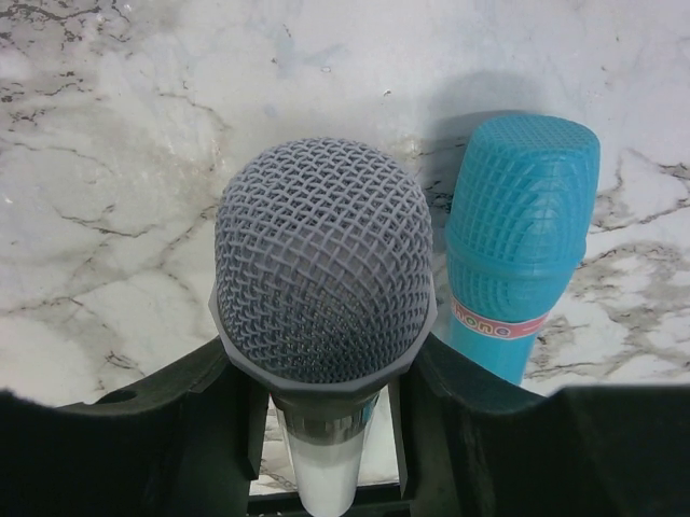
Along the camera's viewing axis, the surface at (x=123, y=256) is 0.162 m out.
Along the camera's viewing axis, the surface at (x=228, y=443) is 0.092 m out.
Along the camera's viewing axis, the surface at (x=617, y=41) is 0.137 m out.
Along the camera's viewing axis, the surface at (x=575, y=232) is 0.124 m out.
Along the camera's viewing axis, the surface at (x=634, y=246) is 0.183 m out.
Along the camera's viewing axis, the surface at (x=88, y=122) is 0.135 m out.
